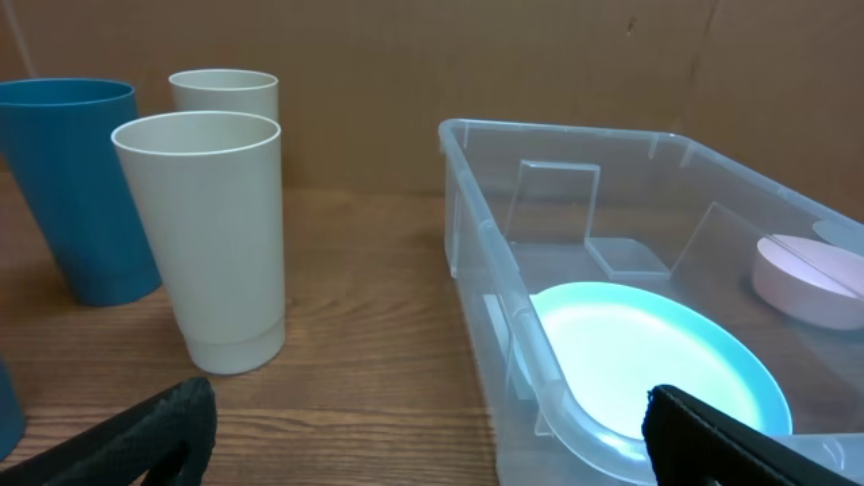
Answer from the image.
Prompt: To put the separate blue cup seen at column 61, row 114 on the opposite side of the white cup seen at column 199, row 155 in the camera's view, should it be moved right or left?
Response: right

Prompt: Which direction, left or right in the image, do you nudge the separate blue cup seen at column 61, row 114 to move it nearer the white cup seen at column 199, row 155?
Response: right

